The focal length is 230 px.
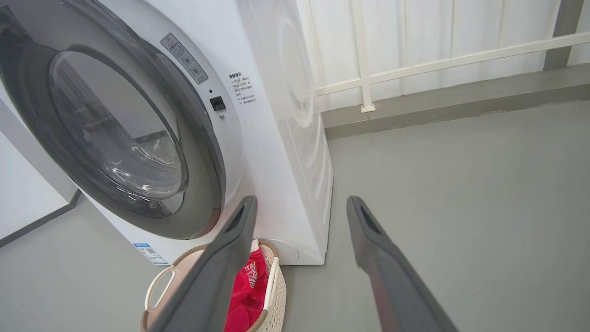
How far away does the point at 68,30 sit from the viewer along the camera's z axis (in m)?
0.315

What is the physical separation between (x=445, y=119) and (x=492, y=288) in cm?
80.9

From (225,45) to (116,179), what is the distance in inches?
16.70

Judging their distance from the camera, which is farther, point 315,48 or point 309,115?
point 315,48

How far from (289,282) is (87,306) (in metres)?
0.692

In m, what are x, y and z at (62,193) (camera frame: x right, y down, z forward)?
(-1.478, 0.180, 1.389)

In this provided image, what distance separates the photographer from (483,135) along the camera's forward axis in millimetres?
851

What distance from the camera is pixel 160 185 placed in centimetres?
50.8

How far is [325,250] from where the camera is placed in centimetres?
59.4

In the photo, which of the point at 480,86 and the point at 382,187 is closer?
the point at 382,187

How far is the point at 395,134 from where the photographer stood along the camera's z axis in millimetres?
1046

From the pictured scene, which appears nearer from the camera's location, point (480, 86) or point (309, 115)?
point (309, 115)

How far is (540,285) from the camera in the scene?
16.02 inches

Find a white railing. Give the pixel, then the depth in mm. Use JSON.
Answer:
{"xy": [414, 71], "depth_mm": 1082}

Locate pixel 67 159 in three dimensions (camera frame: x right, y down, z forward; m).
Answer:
(-0.507, -0.012, 0.487)

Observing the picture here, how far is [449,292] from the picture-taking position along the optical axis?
45.0 centimetres

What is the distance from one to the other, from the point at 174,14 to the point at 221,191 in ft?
0.938

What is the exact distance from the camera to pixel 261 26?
356 millimetres
